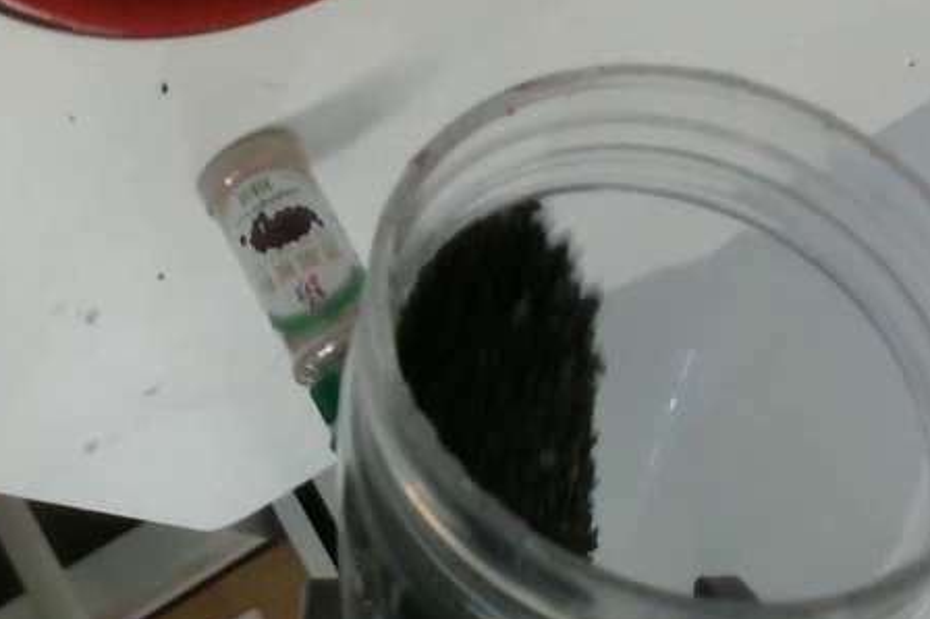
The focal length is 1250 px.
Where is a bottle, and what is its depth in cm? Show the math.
Location: (293, 252)
Edges: (259, 294), (351, 246)
Span in the image = sqrt((351 - 259)**2 + (294 - 246)**2) = 104 px
Real span ~ 3.3 cm
Depth = focal length * real span / span in the image = 1250 * 3.3 / 104 = 39.7 cm
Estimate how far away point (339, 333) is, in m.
0.39
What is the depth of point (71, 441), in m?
0.56
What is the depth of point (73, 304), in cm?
44.5
